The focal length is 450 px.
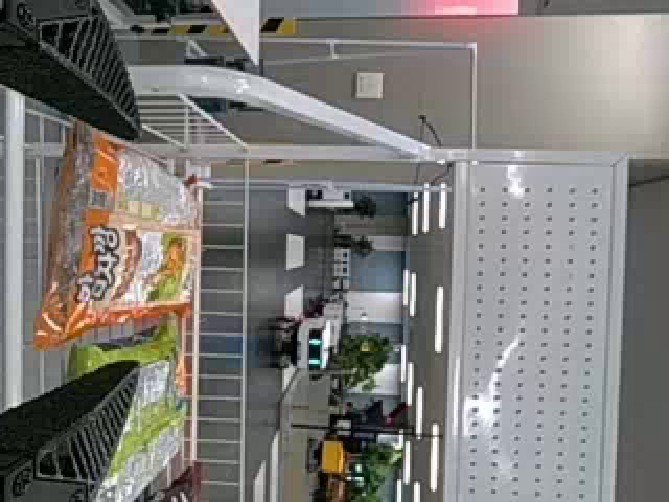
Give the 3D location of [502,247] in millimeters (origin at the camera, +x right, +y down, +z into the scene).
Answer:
(194, -4, 532)

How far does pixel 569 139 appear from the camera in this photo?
209.6cm

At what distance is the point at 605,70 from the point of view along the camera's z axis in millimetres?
2081

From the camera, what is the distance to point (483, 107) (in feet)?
6.964

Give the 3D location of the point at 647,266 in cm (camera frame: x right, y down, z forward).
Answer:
(167.4, 8.5, 247.3)

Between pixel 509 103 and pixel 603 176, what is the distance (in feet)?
5.793

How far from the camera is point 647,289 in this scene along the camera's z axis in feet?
8.094

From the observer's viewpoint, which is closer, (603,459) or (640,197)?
(603,459)

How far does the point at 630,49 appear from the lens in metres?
2.073

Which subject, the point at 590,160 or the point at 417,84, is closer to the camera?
the point at 590,160

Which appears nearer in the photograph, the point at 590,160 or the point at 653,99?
the point at 590,160

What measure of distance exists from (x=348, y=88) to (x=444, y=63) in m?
0.463

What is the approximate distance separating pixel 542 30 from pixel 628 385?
6.506ft

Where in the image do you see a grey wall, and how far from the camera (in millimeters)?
(575, 88), 2091 millimeters

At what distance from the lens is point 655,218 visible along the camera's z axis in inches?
95.27

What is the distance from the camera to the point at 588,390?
0.555m

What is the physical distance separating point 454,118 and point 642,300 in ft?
4.829

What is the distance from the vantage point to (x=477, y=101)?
6.967 feet
